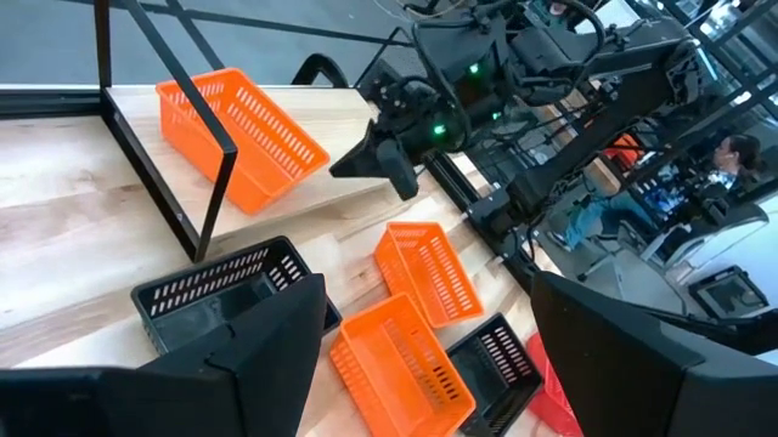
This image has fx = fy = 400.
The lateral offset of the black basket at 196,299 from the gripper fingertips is twenty centimetres to the left.
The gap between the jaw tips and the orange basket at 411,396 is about forty centimetres.
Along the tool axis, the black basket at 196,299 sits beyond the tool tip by twenty-three centimetres.
